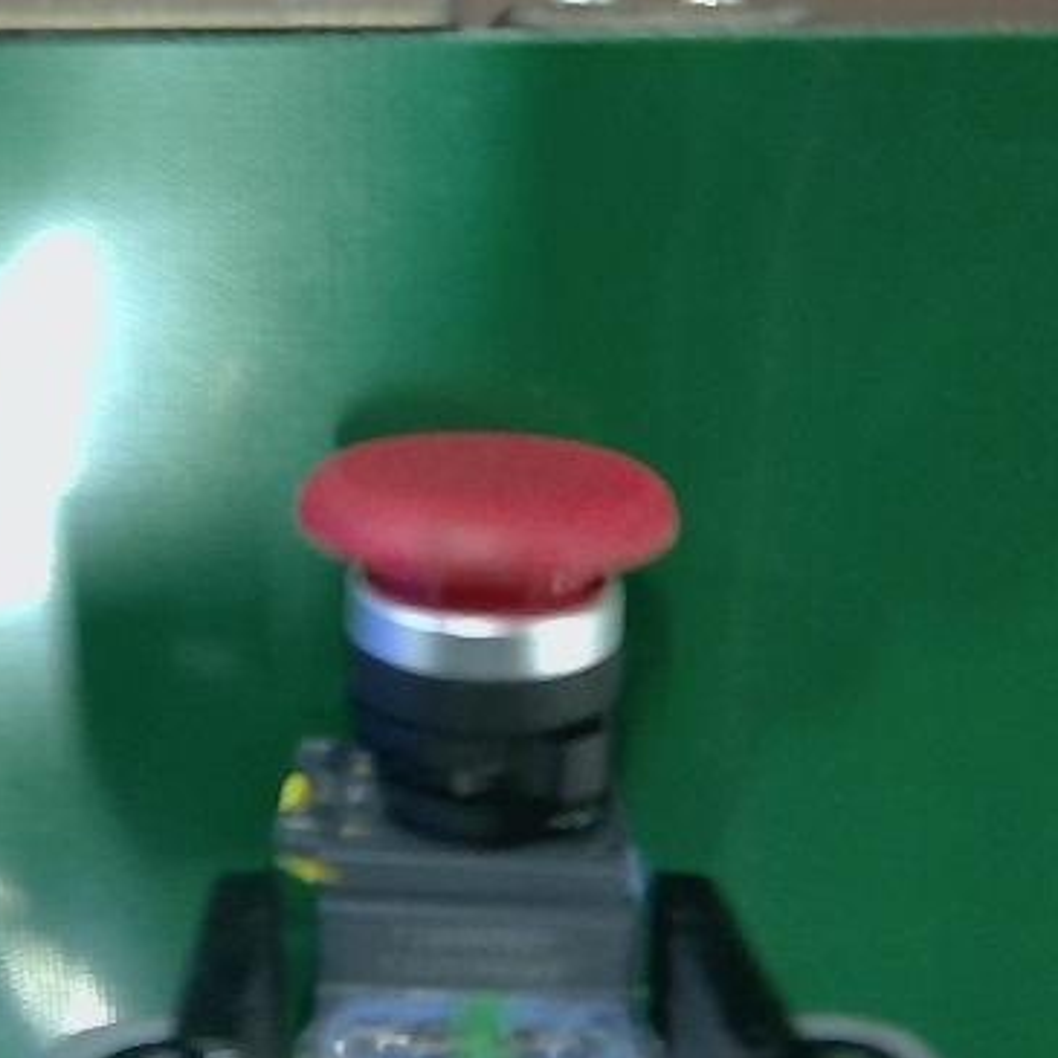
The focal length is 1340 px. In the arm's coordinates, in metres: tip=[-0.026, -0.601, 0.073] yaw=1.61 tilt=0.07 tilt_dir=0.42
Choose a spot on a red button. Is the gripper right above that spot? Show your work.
Red button: pixel (459, 520)
Where the gripper would land: (483, 948)
Offset right in the picture ~ -0.003 m
Offset up in the picture ~ 0.054 m
Picture right, in the arm's axes = (cos(yaw), sin(yaw)) = (cos(1.61), sin(1.61)) = (-0.039, 0.999)
Picture up, in the arm's axes = (-sin(yaw), cos(yaw)) = (-0.999, -0.039)
Move = offset right * picture right + offset up * picture up = -0.003 * (-0.039, 0.999) + 0.054 * (-0.999, -0.039) = (-0.054, -0.005) m
Target = tip + move = (-0.026, -0.601) + (-0.054, -0.005) = (-0.080, -0.606) m
Distance to move = sqrt((-0.054)**2 + (-0.005)**2) = 0.054 m
Lined up (within 0.02 m)? 0.054 >= 0.02, so no
